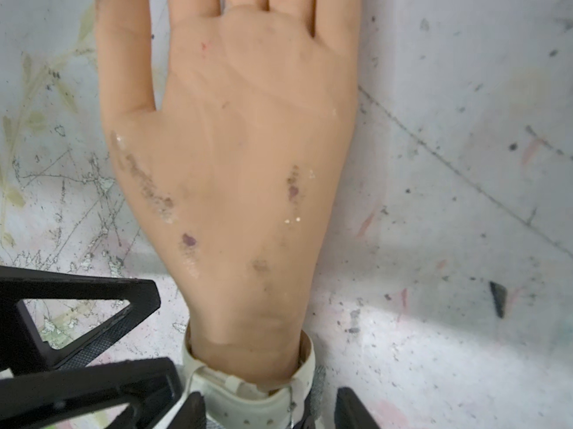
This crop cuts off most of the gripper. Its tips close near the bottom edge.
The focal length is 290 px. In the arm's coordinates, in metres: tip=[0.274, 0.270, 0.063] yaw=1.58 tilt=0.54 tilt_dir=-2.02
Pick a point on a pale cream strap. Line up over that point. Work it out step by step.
Pale cream strap: pixel (254, 413)
Where the gripper would land: (270, 405)
Offset right in the image: about -0.004 m
Offset up in the image: about -0.002 m
Image right, in the arm's axes = (cos(yaw), sin(yaw)) = (cos(1.58), sin(1.58)) = (-0.009, 1.000)
Image up, in the arm's axes = (-sin(yaw), cos(yaw)) = (-1.000, -0.009)
Move = offset right * image right + offset up * image up = -0.004 * (-0.009, 1.000) + (-0.002) * (-1.000, -0.009) = (0.002, -0.004) m
Goal = tip + move = (0.274, 0.270) + (0.002, -0.004) = (0.276, 0.266) m
Length of the move = sqrt(0.002^2 + (-0.004)^2) = 0.004 m
Lined up before moving (within 0.02 m)? 0.004 < 0.02, so yes
